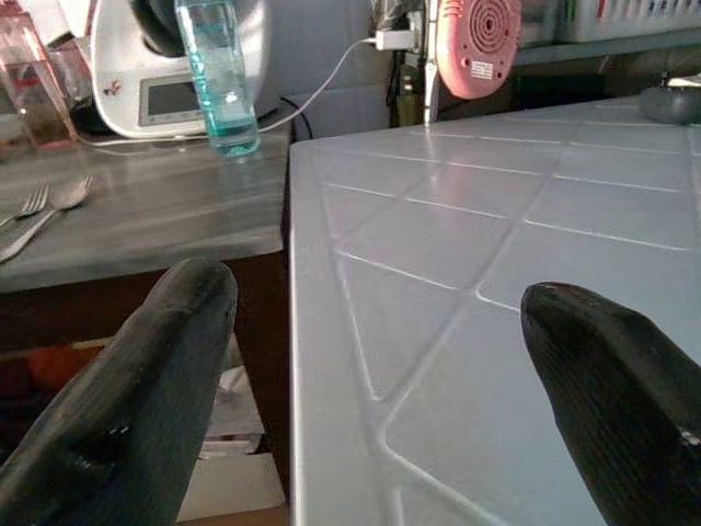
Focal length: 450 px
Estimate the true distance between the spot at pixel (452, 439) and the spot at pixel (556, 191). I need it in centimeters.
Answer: 27.1 centimeters
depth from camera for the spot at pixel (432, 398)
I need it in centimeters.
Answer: 18.3 centimeters
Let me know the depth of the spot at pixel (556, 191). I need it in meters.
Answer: 0.366 meters
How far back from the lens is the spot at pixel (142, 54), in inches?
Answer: 28.3 inches
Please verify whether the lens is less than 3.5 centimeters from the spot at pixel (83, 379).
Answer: no
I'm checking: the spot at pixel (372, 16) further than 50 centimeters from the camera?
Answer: yes
